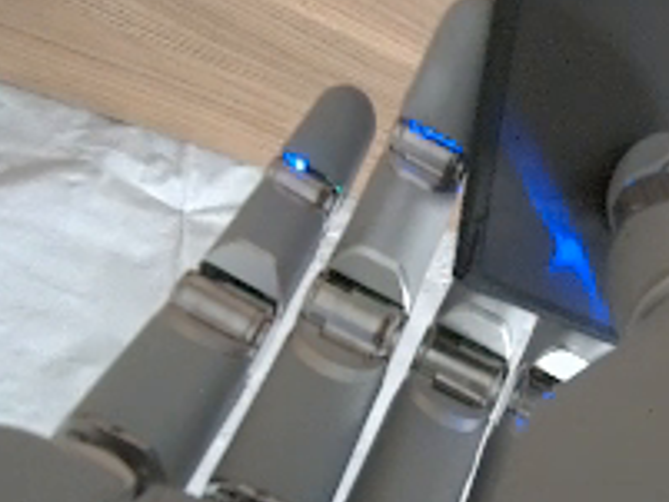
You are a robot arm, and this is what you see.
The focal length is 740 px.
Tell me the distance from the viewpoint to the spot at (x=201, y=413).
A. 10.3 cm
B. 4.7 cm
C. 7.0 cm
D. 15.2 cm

A

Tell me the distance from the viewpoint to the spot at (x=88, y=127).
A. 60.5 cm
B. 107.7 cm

A

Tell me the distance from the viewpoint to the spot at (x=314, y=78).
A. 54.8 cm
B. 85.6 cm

A

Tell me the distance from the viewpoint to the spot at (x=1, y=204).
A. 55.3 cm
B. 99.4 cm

A

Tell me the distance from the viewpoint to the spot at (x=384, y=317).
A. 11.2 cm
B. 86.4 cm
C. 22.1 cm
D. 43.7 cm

A

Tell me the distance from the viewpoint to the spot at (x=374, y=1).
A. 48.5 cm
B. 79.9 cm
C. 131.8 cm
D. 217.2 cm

A

